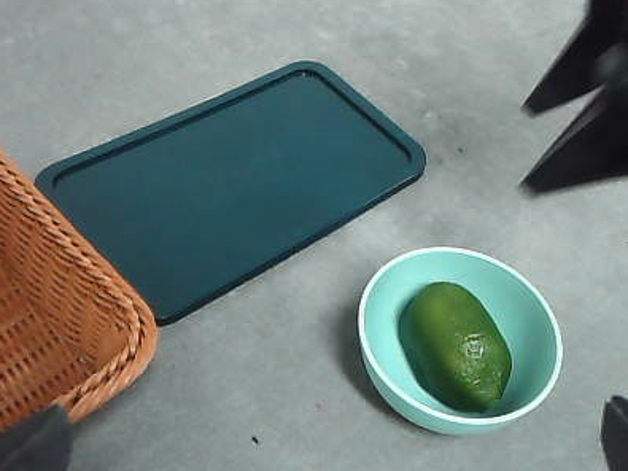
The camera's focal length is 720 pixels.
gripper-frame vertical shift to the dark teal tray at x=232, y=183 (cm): 7 down
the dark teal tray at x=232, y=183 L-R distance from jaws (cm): 8 to the left
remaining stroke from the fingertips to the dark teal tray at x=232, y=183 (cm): 42
